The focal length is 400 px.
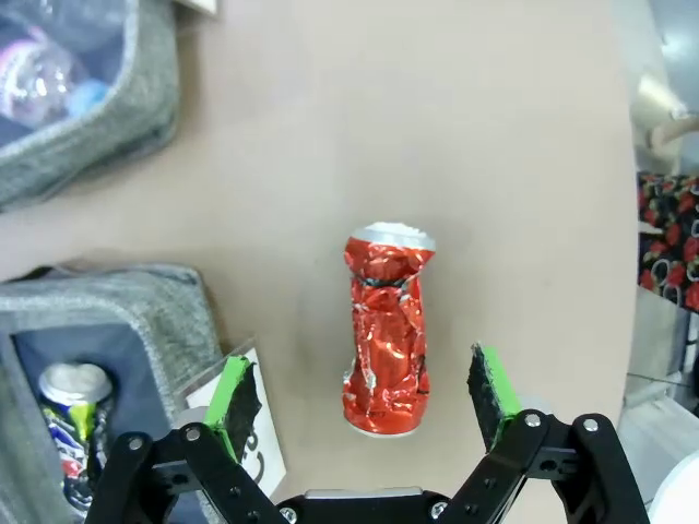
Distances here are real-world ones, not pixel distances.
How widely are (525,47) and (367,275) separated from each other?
0.642ft

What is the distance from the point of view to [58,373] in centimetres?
22.0

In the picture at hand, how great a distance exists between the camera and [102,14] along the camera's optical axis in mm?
203

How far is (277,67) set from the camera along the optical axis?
227 mm

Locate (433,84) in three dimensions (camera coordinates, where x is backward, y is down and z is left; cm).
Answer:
(-23.4, -11.9, -5.3)

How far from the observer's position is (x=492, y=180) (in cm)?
24.8

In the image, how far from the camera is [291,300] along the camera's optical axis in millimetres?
258

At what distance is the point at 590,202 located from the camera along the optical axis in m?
0.253

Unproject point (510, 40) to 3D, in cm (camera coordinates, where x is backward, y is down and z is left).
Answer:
(-22.8, -15.8, -11.1)

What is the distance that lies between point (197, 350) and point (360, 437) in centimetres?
14.2

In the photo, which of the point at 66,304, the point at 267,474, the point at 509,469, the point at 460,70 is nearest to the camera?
the point at 509,469

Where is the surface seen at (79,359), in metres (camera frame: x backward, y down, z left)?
(-0.252, 0.070, 0.209)

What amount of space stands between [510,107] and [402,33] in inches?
3.43

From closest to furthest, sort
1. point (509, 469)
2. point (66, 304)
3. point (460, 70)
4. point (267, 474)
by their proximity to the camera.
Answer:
point (509, 469), point (66, 304), point (460, 70), point (267, 474)

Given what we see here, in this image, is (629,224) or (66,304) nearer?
(66,304)

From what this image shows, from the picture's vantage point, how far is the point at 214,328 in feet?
0.848

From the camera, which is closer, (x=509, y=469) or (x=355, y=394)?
(x=509, y=469)

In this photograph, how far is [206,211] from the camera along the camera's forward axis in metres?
0.243

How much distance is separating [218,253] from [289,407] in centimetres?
12.0

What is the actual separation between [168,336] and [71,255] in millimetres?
132

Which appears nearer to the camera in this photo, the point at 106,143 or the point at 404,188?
the point at 106,143

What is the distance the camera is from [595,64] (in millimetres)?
232

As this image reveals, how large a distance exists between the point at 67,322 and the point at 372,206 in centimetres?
24.1
